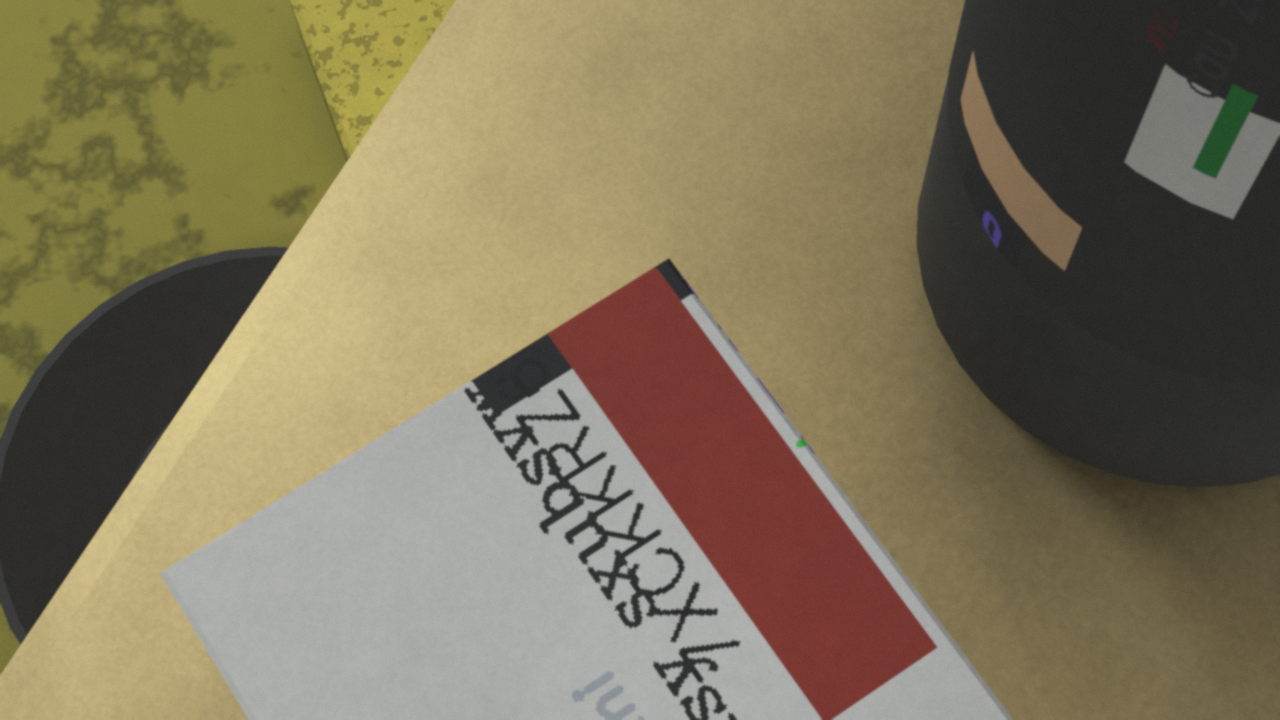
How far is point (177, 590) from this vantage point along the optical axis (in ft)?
0.894

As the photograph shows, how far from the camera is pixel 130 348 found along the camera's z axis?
63.8 cm

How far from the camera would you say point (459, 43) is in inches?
13.15

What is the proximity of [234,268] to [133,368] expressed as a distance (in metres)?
0.042

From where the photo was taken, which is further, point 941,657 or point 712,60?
point 712,60

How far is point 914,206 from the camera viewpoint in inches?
12.71

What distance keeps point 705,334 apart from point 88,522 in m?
0.385

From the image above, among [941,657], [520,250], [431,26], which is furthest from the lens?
[431,26]

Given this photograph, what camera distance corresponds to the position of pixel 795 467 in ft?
0.910

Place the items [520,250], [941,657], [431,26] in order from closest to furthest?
[941,657]
[520,250]
[431,26]

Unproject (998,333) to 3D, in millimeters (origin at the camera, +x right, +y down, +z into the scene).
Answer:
(48, -4, 293)

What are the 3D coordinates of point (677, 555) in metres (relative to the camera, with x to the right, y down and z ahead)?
(0.005, 0.024, 0.273)

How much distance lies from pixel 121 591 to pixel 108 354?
1.131 feet

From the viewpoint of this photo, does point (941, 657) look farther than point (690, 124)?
No

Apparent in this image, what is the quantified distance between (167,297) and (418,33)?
0.110 meters

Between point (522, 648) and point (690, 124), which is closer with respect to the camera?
point (522, 648)

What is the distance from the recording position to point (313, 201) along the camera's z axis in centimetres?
67.4

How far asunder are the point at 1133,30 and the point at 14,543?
46.3 centimetres

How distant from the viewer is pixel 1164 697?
0.968ft

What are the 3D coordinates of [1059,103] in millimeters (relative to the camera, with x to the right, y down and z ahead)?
(46, -28, 237)

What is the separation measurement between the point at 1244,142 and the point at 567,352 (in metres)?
0.098

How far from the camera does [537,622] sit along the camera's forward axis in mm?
270

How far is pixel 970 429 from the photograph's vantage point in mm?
310
